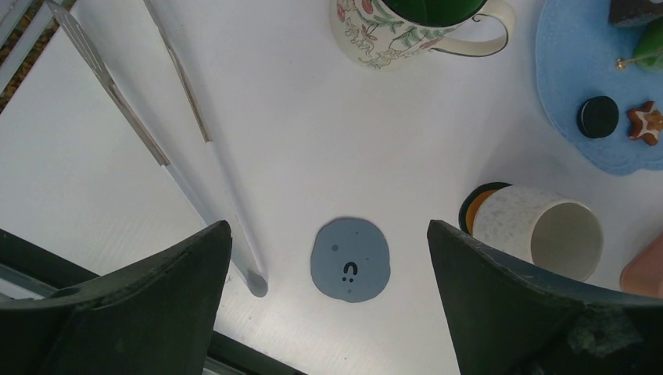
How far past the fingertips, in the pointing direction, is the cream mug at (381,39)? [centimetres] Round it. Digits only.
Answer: 17
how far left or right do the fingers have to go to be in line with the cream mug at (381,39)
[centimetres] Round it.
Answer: 4 to the right
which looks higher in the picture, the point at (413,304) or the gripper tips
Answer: the gripper tips
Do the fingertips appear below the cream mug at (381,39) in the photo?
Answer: yes
